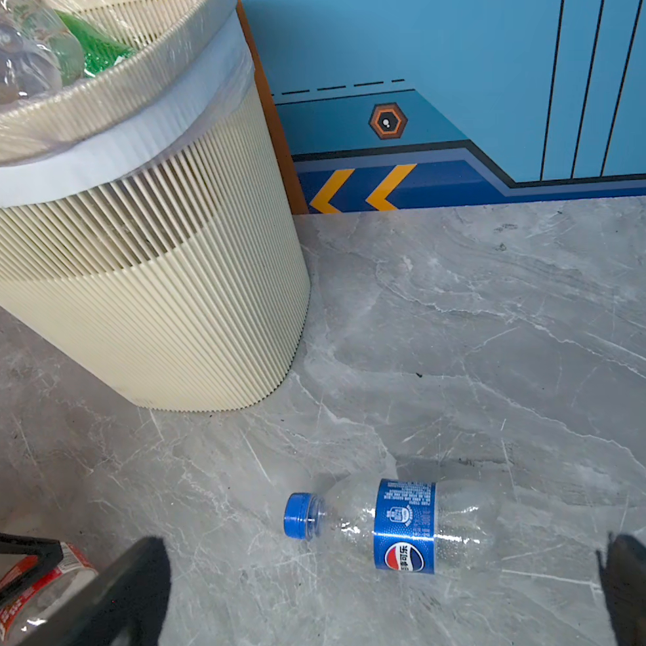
If the robot shifts sideways to the camera's right, does it go toward or away from the blue-labelled bottle seen at <423, 526>?
Answer:
toward
Viewed in portrait after an anticlockwise quarter-turn, does the blue-labelled bottle seen at <423, 526> lie toward the top or bottom?
Answer:
top
